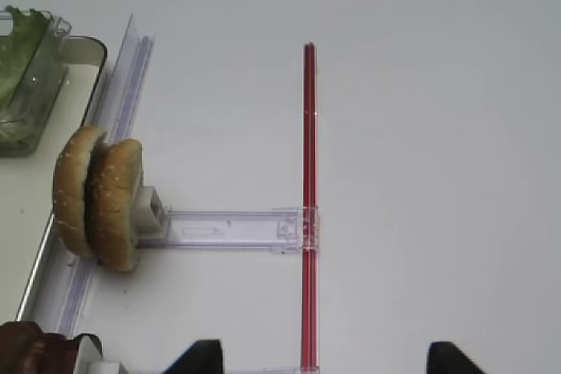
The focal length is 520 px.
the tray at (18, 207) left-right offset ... left: 24 centimetres
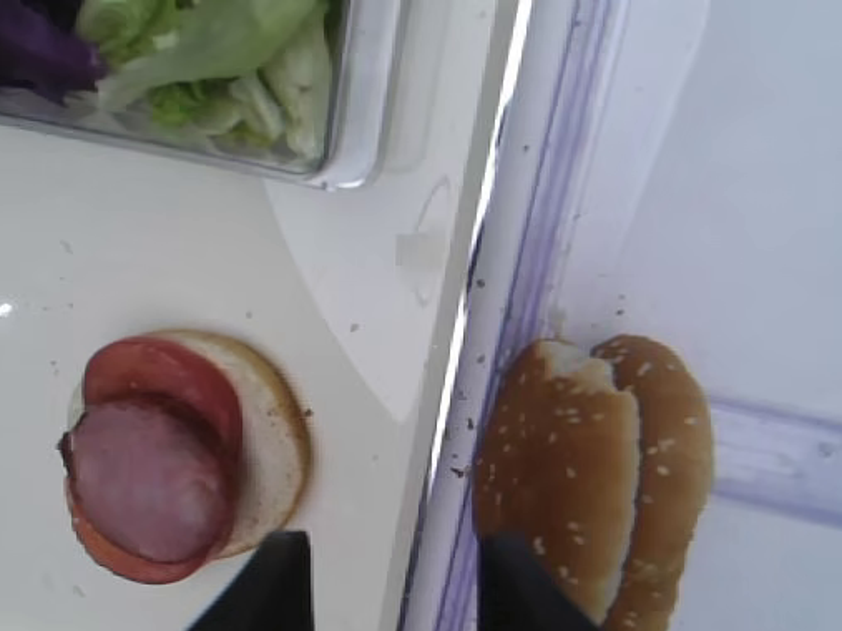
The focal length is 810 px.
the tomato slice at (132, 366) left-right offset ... left: 9 centimetres
